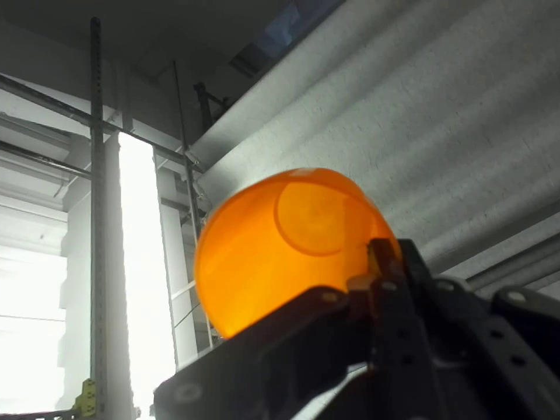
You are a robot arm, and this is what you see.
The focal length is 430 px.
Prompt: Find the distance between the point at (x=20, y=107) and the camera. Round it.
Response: 211 centimeters, roughly.

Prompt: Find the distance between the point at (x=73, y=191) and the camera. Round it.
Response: 227 centimeters, roughly.

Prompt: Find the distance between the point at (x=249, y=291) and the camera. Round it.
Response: 19 centimeters, roughly.

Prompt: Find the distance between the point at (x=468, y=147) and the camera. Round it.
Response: 128 centimeters, roughly.

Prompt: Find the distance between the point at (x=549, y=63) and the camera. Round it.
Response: 119 centimeters, roughly.

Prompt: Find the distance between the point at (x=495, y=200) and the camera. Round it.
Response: 118 centimeters, roughly.

